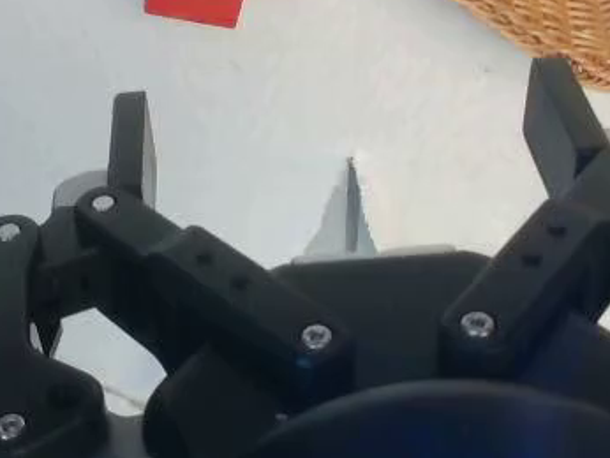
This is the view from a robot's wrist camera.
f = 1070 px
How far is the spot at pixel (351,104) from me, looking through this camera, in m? 0.673 m.
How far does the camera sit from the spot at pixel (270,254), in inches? 30.0 in.
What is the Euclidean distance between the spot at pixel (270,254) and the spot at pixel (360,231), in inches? 2.7 in.
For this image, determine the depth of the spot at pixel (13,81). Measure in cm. 63.9 cm.
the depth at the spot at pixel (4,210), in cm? 71.6 cm.
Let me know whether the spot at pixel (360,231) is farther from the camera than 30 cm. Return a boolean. True
